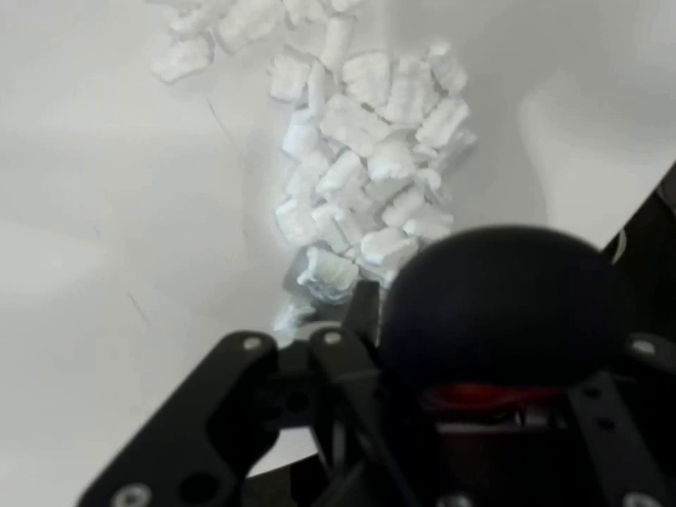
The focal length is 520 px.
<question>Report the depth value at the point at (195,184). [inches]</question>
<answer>It's about 11.1 in away.</answer>
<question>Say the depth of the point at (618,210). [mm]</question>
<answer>It's about 312 mm away.</answer>
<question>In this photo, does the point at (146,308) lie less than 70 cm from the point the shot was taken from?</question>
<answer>yes</answer>
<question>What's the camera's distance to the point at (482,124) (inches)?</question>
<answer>Roughly 11.0 in.</answer>
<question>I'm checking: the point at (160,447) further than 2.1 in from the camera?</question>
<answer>yes</answer>
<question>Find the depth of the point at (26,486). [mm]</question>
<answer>393 mm.</answer>
